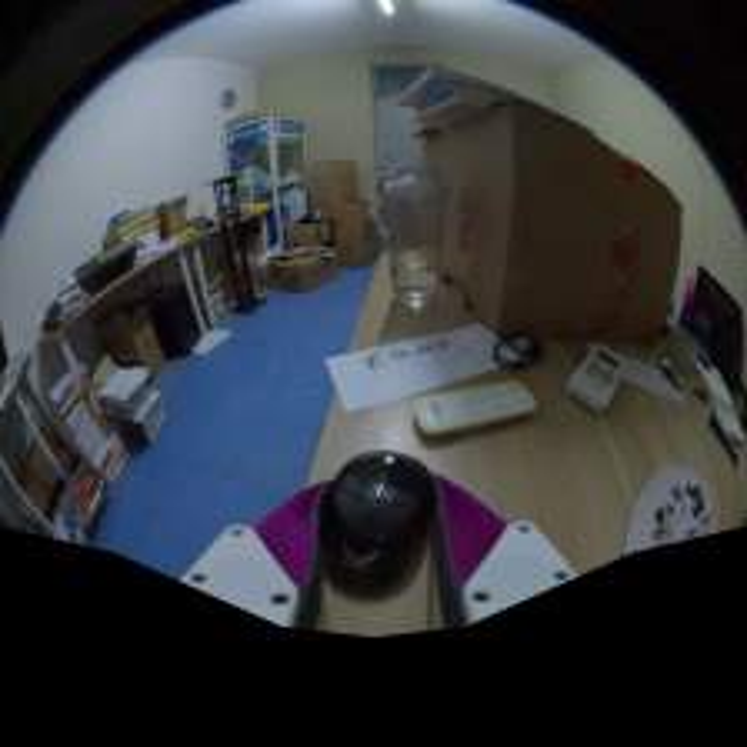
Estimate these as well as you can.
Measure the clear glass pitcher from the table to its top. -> 205 mm
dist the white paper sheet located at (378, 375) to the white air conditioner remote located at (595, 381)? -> 252 mm
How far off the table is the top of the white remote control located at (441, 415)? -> 15 mm
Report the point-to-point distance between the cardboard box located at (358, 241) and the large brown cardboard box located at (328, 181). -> 758 mm
